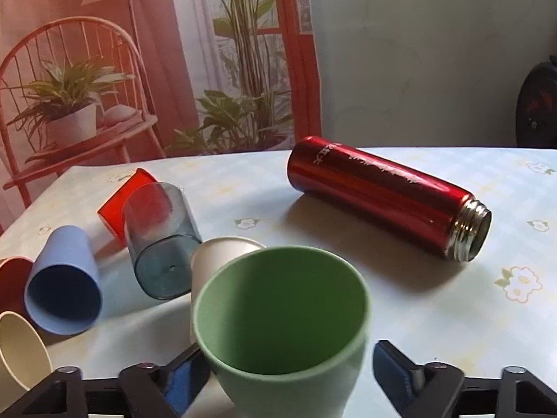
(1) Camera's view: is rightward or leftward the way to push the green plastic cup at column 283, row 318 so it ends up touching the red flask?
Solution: Rightward.
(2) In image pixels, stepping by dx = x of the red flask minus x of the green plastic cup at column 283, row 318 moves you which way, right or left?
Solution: Right.
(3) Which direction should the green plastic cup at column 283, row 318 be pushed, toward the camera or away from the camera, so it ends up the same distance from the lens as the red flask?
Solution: Away from the camera.
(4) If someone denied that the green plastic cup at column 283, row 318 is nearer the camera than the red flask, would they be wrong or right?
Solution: Wrong.
